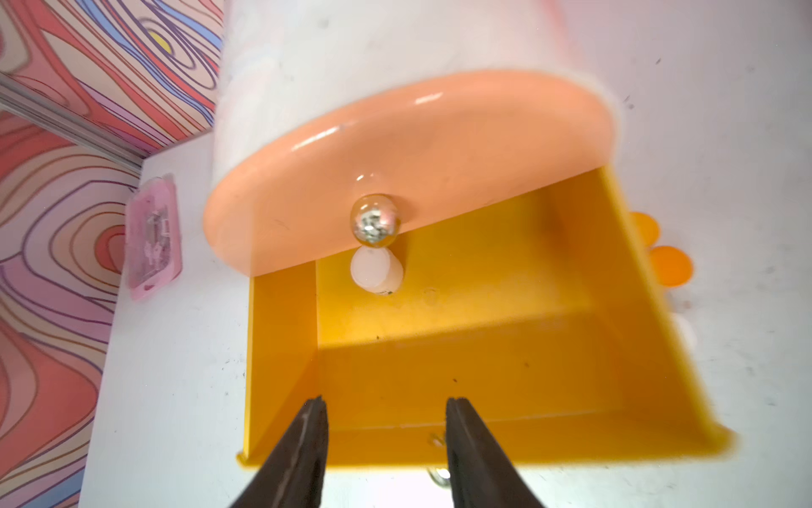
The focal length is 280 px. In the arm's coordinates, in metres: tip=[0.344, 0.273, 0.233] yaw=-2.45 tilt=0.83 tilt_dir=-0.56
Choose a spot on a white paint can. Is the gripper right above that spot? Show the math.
White paint can: at (375, 274)
Spot straight below the gripper: (463, 374)
Offset right in the image ≈ -0.046 m
Offset up in the image ≈ 0.071 m
Image right, in the arm's axes = (cos(yaw), sin(yaw)) = (cos(-2.45), sin(-2.45)) = (-0.770, -0.638)
Image up, in the arm's axes = (-sin(yaw), cos(yaw)) = (0.638, -0.770)
Move = offset right × image right + offset up × image up = -0.046 × (-0.770, -0.638) + 0.071 × (0.638, -0.770) = (0.081, -0.025) m
New position = tip + move = (0.344, 0.273) + (0.081, -0.025) = (0.425, 0.248) m
Distance to move = √(0.081² + (-0.025)²) = 0.085 m
Lined up (within 0.02 m)? 0.085 ≥ 0.02, so no
